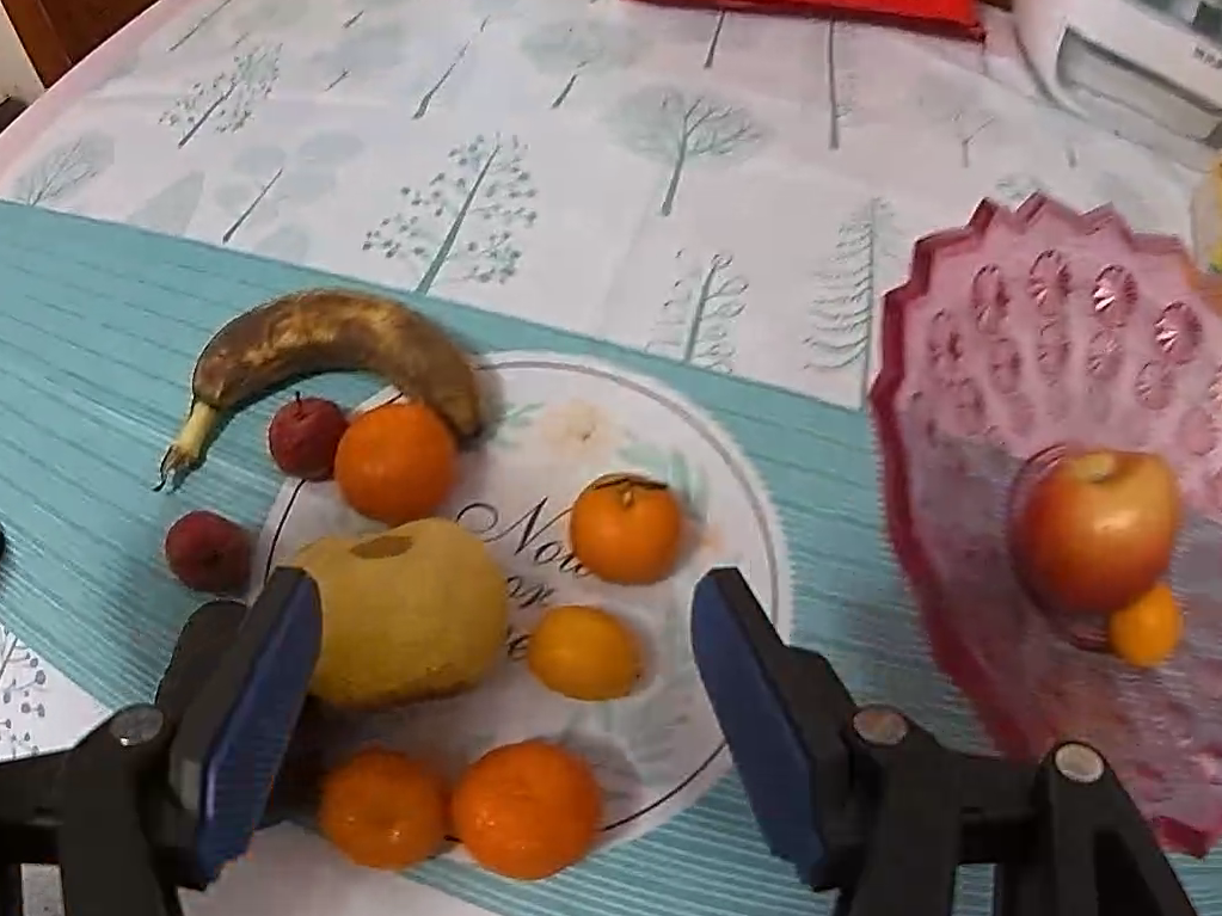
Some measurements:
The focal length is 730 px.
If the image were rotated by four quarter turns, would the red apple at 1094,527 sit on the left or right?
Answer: right
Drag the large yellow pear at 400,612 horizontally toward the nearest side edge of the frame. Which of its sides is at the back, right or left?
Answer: right
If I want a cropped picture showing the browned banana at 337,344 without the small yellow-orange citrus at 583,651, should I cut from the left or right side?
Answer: right
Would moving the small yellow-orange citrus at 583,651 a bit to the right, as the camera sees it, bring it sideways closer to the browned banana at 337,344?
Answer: no
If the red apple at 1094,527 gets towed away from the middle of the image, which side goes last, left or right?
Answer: left
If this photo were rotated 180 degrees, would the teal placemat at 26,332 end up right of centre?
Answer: yes
